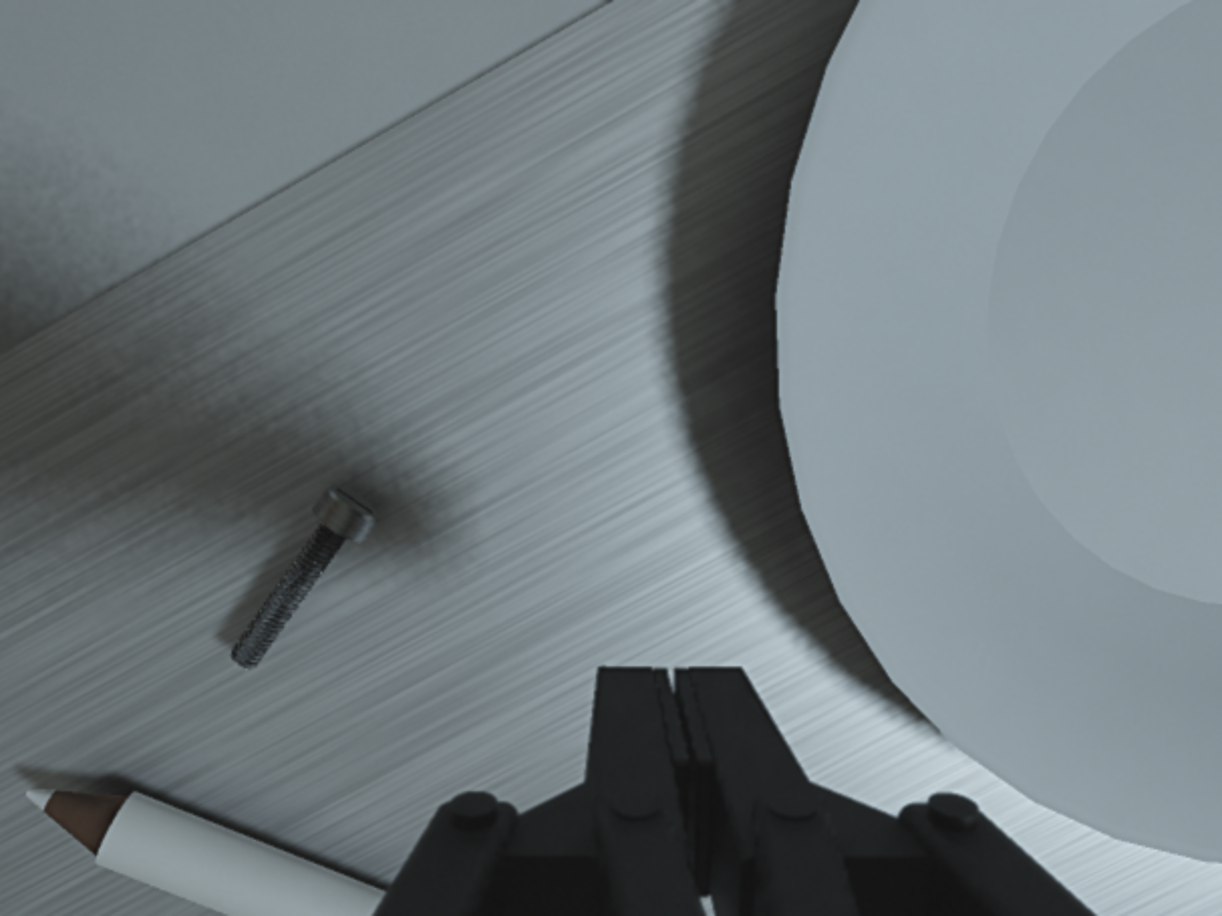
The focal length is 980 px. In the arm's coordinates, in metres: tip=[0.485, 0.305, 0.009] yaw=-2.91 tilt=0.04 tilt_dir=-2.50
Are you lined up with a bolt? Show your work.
Bolt: at (307, 568)
Where the gripper would land: (629, 590)
Offset right in the image ≈ -0.062 m
Offset up in the image ≈ 0.008 m
Image right, in the arm's axes = (cos(yaw), sin(yaw)) = (cos(-2.91), sin(-2.91)) = (-0.973, -0.230)
Image up, in the arm's axes = (-sin(yaw), cos(yaw)) = (0.230, -0.973)
Move = offset right · image right + offset up · image up = -0.062 · (-0.973, -0.230) + 0.008 · (0.230, -0.973) = (0.062, 0.006) m
Goal = tip + move = (0.485, 0.305) + (0.062, 0.006) = (0.547, 0.311) m
Length of the move = √(0.062² + 0.006²) = 0.062 m
Lined up (within 0.02 m)? 0.062 ≥ 0.02, so no
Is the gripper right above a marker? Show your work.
Marker: at (216, 866)
Where the gripper would land: (629, 590)
Offset right in the image ≈ -0.081 m
Offset up in the image ≈ -0.051 m
Image right, in the arm's axes = (cos(yaw), sin(yaw)) = (cos(-2.91), sin(-2.91)) = (-0.973, -0.230)
Image up, in the arm's axes = (-sin(yaw), cos(yaw)) = (0.230, -0.973)
Move = offset right · image right + offset up · image up = -0.081 · (-0.973, -0.230) + (-0.051) · (0.230, -0.973) = (0.067, 0.068) m
Goal = tip + move = (0.485, 0.305) + (0.067, 0.068) = (0.552, 0.373) m
Length of the move = √(0.067² + 0.068²) = 0.095 m
Lined up (within 0.02 m)? 0.095 ≥ 0.02, so no
